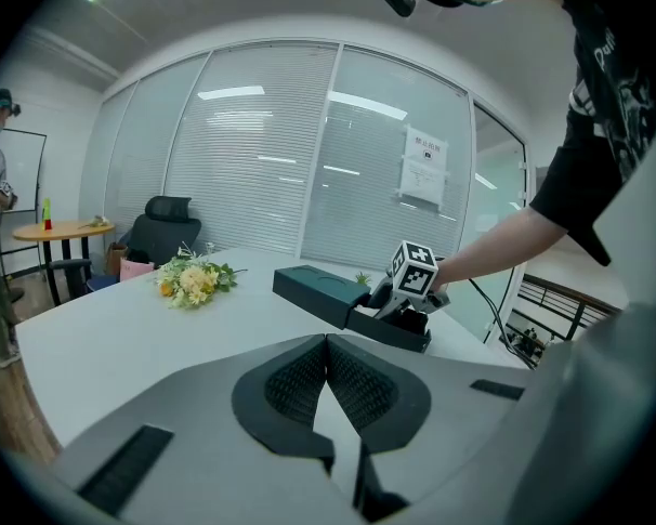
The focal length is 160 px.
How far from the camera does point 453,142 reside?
2.820 ft

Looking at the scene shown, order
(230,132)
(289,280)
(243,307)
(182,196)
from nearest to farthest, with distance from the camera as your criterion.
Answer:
(243,307)
(289,280)
(230,132)
(182,196)

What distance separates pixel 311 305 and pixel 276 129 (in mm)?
1056

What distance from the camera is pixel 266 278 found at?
1.841ft

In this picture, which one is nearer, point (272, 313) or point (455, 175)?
point (272, 313)

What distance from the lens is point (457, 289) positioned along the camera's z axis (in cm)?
144.2

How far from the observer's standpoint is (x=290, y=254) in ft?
3.234

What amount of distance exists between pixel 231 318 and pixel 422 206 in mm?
1164

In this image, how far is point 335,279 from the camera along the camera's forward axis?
0.482 meters

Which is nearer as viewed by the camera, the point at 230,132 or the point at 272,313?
the point at 272,313

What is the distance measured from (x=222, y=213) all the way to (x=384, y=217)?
1.032 m

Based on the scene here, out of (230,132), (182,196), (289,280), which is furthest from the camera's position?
(182,196)

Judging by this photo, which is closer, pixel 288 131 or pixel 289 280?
pixel 289 280

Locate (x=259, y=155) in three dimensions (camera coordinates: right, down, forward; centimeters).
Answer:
(-42.0, -65.7, 84.3)

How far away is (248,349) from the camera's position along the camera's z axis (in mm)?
243

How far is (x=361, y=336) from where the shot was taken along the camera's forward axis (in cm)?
34.7

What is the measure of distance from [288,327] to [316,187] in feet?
2.696

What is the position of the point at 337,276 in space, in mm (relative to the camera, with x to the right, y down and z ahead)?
(29, 44, 508)

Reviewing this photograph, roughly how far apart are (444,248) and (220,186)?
1.581m

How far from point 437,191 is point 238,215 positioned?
1317 mm

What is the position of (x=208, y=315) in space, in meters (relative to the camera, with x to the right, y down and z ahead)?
(-0.252, 0.114, 0.292)

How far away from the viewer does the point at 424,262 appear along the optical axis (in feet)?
0.891

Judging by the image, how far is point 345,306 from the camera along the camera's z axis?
0.345 metres
